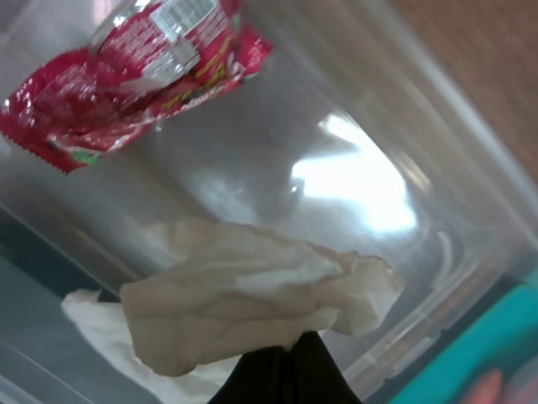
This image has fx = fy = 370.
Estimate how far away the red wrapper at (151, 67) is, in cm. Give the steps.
Actual size ≈ 12.5 cm
Edge pixels: (13, 140), (239, 21)
Size in the image = √((239 - 13)² + (140 - 21)²) = 255 px
Distance from the camera = focal length · actual size / size in the image = 370 · 12.5 / 255 = 18.1 cm
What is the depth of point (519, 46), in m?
0.21
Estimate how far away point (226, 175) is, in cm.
21.9
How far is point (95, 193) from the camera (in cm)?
21.6
